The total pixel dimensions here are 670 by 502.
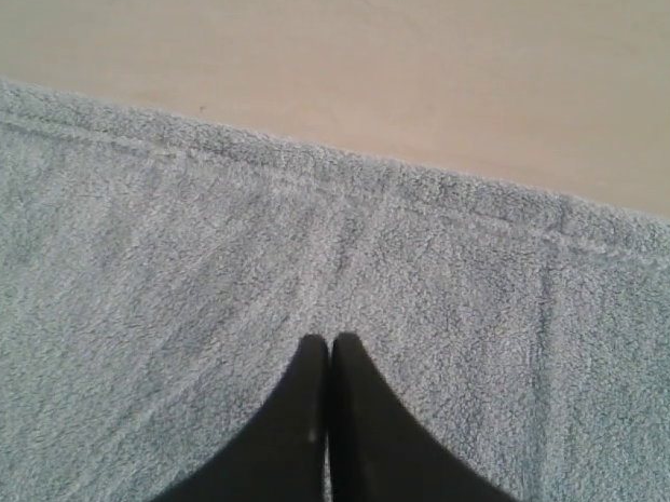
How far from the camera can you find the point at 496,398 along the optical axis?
0.640ft

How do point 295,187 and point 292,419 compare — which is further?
point 295,187

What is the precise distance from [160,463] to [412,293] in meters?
0.109

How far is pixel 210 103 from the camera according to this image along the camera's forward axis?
0.234 meters

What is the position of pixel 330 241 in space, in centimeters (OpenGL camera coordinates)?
(-0.2, 0.4, -21.1)

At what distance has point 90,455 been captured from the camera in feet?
0.622

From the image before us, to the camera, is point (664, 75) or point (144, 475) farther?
point (664, 75)

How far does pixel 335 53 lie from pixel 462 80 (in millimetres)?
59

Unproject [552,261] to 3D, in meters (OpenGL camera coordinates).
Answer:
(0.086, -0.004, -0.211)

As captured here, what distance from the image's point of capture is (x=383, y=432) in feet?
0.259

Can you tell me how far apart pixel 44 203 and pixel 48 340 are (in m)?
0.056

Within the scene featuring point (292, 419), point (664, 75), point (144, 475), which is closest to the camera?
point (292, 419)

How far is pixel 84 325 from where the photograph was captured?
0.203 meters

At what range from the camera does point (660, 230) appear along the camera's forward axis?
0.217 metres

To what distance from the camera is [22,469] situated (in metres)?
0.188

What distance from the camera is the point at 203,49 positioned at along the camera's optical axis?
24.3cm

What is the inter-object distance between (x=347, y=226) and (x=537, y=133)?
9.4 cm
